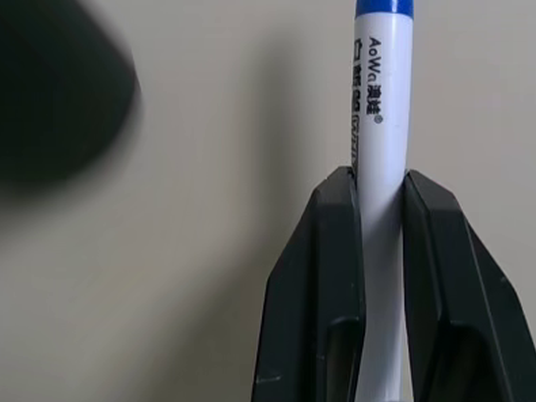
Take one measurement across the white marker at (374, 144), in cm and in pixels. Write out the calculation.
True size ≈ 1.2 cm
Edge pixels: (352, 144), (406, 145)
Apparent size = √((406 - 352)² + (145 - 144)²) = 54 px
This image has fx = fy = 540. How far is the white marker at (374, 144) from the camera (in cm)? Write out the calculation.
Distance = focal length × true size / apparent size = 540 × 1.2 / 54 = 12.0 cm
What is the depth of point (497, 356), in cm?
7.5
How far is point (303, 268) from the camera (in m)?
0.091
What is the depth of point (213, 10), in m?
0.177
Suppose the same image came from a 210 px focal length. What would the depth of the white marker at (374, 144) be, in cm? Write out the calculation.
Distance = focal length × true size / apparent size = 210 × 1.2 / 54 = 4.7 cm
